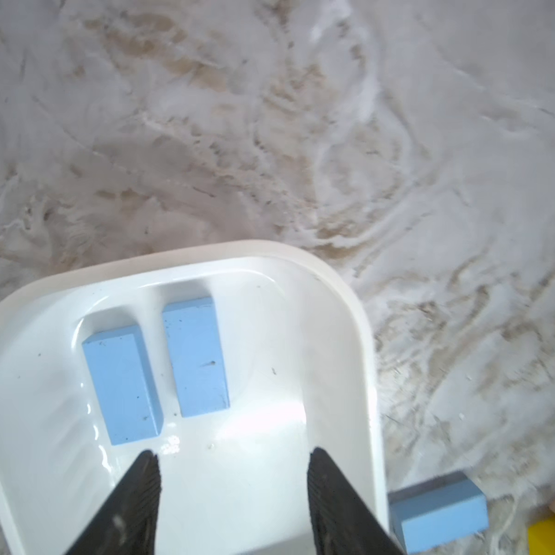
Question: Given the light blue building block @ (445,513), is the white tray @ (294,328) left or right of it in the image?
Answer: left

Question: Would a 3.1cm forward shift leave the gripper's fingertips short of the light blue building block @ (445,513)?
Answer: yep

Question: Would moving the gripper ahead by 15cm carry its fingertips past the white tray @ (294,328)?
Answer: yep

